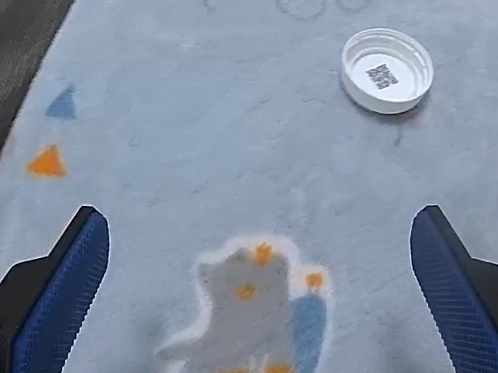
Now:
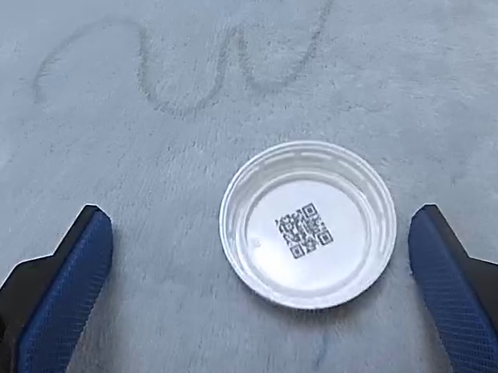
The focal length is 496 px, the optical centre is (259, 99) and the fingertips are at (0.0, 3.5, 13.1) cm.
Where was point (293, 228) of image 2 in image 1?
[376, 75]
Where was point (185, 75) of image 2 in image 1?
[303, 2]
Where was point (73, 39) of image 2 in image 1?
out of view
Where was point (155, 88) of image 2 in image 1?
[286, 7]
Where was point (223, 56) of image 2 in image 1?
out of view
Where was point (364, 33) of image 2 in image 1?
out of view
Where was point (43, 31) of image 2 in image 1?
out of view
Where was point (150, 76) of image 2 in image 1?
[282, 1]
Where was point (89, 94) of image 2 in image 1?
[245, 9]
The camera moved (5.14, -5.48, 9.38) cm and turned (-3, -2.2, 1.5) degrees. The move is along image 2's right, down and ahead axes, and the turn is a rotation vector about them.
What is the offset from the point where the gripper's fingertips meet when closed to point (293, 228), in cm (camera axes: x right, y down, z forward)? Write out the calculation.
Same point in image 1: (376, 75)
Lens distortion: small
With the camera's turn undone = (376, 75) rotated by (3, 2.2, -1.5) degrees = (396, 45)
Parallax in y = 45 - 228 = -183 px
Pixels from centre = 45 - 99 = -54 px
Depth = (focal length * move down - pixels from centre * move ahead) / parallax = (496 * (-5.48) - (-54) * 9.38) / (-183) = (-2718.08 - (-506.52)) / (-183) = -2211.56 / (-183) = 12.1 cm
Right of the camera = (x - centre x) * depth / focal length = (293 - 259) * 12.1 / 496 = 0.8 cm
Down from the camera = (y - centre y) * depth / focal length = (228 - 99) * 12.1 / 496 = 3.1 cm
Offset = (right, down, depth) - fingertips = (0.8, 3.1, 12.1) - (0.0, 3.5, 13.1) = (0.8, -0.4, -1.0) cm
Would the fingertips close on that exact spot? yes
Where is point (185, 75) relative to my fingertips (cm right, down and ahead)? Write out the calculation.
Same point in image 1: (303, 2)
Lens distortion: small
With the camera's turn undone = (303, 2) rotated by (3, 2.2, -1.5) degrees = (320, -27)
Parallax in x = 320 - 185 = 135 px
Pixels from centre = 320 - 259 = 61 px
Depth = (focal length * move right - pixels from centre * move ahead) / parallax = (496 * 5.14 - 61 * 9.38) / 135 = (2549.44 - 572.18) / 135 = 1977.26 / 135 = 14.6 cm
Right of the camera = (x - centre x) * depth / focal length = (185 - 259) * 14.6 / 496 = -2.2 cm
Down from the camera = (y - centre y) * depth / focal length = (75 - 99) * 14.6 / 496 = -0.7 cm
Offset = (right, down, depth) - fingertips = (-2.2, -0.7, 14.6) - (0.0, 3.5, 13.1) = (-2.2, -4.2, 1.5) cm
Would the fingertips close on that exact spot? no
